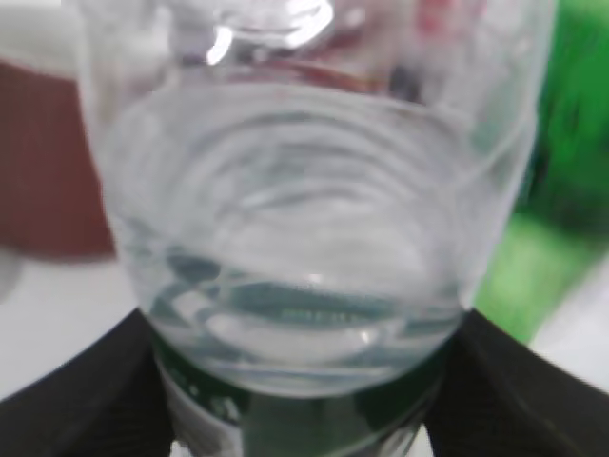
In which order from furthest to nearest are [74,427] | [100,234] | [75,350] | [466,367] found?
[100,234] → [75,350] → [466,367] → [74,427]

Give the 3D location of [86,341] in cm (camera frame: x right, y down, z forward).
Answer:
(-6.9, 4.1, 14.8)

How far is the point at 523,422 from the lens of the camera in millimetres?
63

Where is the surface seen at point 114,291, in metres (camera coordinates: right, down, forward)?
(-0.068, 0.028, 0.165)

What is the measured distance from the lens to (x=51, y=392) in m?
0.070

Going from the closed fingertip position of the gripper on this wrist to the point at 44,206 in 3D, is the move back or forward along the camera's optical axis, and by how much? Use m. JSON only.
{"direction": "forward", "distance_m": 0.058}

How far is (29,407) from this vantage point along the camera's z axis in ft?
0.216

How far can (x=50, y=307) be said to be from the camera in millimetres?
156

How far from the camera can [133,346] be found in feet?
0.275

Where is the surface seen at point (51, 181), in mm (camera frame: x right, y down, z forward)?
(-95, -11, 176)

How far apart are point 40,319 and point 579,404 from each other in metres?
0.151

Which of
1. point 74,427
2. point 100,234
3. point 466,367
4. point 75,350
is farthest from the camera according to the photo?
point 100,234

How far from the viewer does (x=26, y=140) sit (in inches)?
6.68

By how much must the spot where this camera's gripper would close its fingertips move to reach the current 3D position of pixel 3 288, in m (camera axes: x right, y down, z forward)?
(-0.101, 0.001, 0.037)

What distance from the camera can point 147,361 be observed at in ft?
0.281

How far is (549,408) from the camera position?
2.56 inches

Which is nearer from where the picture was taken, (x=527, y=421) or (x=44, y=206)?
(x=527, y=421)

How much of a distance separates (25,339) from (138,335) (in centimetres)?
8.1

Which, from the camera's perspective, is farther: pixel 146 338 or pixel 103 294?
pixel 103 294

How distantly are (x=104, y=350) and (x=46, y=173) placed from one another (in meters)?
0.117

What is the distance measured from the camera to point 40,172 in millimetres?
175

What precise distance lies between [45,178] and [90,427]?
0.139 metres

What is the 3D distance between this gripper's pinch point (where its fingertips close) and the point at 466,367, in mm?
48

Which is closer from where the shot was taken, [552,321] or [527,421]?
[527,421]

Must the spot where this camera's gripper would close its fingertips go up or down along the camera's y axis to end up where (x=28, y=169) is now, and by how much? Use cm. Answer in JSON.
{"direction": "up", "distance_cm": 4.1}

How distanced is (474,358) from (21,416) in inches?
2.74
